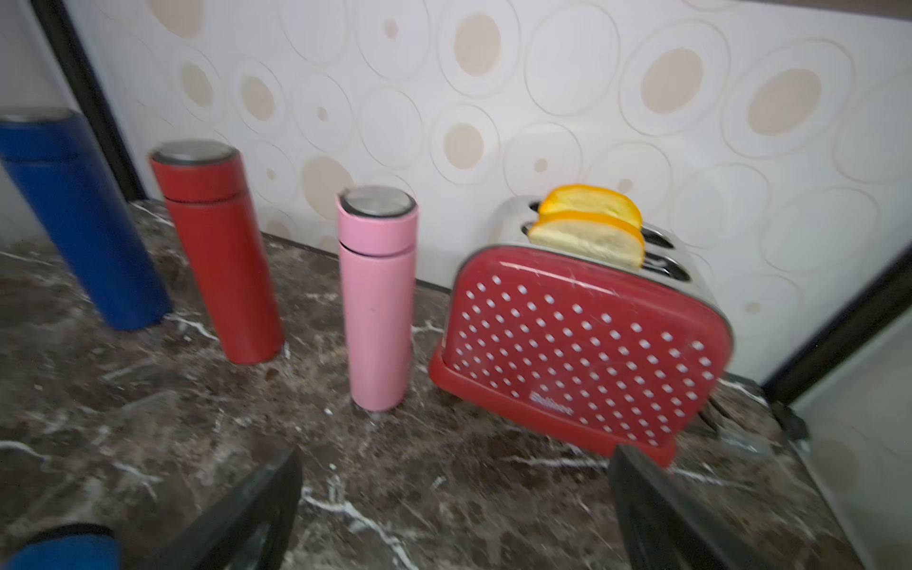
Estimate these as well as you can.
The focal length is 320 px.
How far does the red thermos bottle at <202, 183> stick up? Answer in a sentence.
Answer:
The red thermos bottle at <202, 183> rises 8.8 inches from the counter.
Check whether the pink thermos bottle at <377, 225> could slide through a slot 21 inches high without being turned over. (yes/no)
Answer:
Yes.
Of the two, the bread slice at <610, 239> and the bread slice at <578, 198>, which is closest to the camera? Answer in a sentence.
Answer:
In this photo, of the bread slice at <610, 239> and the bread slice at <578, 198>, the one closer to the camera is the bread slice at <610, 239>.
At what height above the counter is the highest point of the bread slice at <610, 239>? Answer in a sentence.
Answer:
The top of the bread slice at <610, 239> is 8.8 inches above the counter.
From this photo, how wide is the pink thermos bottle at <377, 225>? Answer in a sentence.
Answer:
For the pink thermos bottle at <377, 225>, the width is 2.3 inches.
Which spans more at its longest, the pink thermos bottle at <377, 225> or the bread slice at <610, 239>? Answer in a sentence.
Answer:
Measured along its longest side, the larger of the pink thermos bottle at <377, 225> and the bread slice at <610, 239> is the pink thermos bottle.
